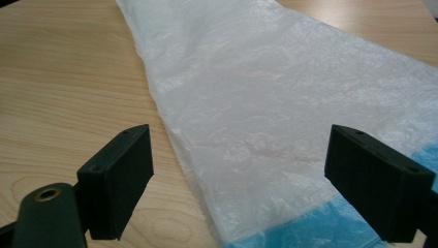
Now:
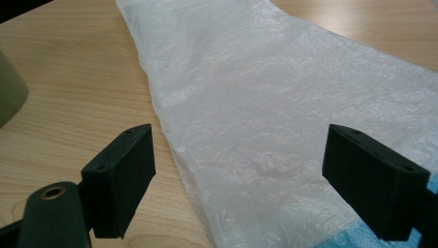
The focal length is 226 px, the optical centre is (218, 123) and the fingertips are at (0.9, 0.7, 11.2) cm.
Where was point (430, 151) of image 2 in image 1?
[410, 132]
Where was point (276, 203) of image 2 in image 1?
[266, 178]
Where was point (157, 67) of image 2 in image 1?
[154, 55]
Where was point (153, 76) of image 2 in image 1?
[150, 64]
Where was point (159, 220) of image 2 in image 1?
[155, 195]
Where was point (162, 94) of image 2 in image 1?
[158, 80]
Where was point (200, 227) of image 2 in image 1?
[195, 201]
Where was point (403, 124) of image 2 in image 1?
[387, 108]
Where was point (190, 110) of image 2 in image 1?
[186, 95]
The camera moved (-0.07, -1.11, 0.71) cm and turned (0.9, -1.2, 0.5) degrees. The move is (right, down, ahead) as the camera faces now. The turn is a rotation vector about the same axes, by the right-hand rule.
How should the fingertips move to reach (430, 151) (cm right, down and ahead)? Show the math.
Match in image 1: (410, 132)
Lens distortion: small
Corrected for the turn = (410, 132) rotated by (-0.9, 1.2, -0.5) degrees = (419, 134)
Shift in y = 134 - 151 = -17 px
Pixels from centre = 134 - 123 = 11 px
Depth = (focal length * move down - pixels from centre * move ahead) / shift = (226 * (-1.11) - 11 * 0.71) / (-17) = (-250.86 - 7.81) / (-17) = -258.67 / (-17) = 15.2 cm
Right of the camera = (x - centre x) * depth / focal length = (430 - 218) * 15.2 / 226 = 14.3 cm
Down from the camera = (y - centre y) * depth / focal length = (151 - 123) * 15.2 / 226 = 1.9 cm
Offset = (right, down, depth) - fingertips = (14.3, 1.9, 15.2) - (0.9, 0.7, 11.2) = (13.4, 1.2, 4.0) cm
Between the fingers? no
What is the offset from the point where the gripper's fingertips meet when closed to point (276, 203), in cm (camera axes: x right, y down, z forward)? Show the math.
Match in image 1: (266, 178)
Lens distortion: small
Corrected for the turn = (266, 178) rotated by (-0.9, 1.2, -0.5) degrees = (272, 182)
Shift in y = 182 - 203 = -21 px
Pixels from centre = 182 - 123 = 59 px
Depth = (focal length * move down - pixels from centre * move ahead) / shift = (226 * (-1.11) - 59 * 0.71) / (-21) = (-250.86 - 41.89) / (-21) = -292.75 / (-21) = 13.9 cm
Right of the camera = (x - centre x) * depth / focal length = (276 - 218) * 13.9 / 226 = 3.6 cm
Down from the camera = (y - centre y) * depth / focal length = (203 - 123) * 13.9 / 226 = 4.9 cm
Offset = (right, down, depth) - fingertips = (3.6, 4.9, 13.9) - (0.9, 0.7, 11.2) = (2.7, 4.2, 2.7) cm
Between the fingers? no
